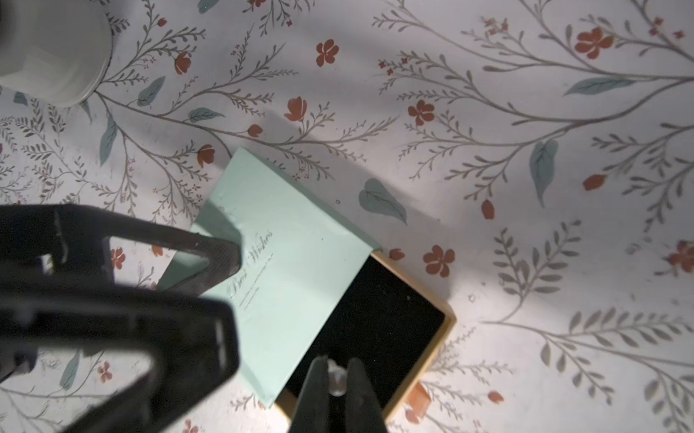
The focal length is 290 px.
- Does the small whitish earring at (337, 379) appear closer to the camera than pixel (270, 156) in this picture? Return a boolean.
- true
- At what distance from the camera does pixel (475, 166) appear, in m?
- Maybe 0.16 metres.
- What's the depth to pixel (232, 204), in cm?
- About 16 centimetres.
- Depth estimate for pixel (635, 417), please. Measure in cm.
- Maybe 14 centimetres.
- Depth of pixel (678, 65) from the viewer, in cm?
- Around 14 centimetres.
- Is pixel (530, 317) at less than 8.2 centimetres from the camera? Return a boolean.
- false
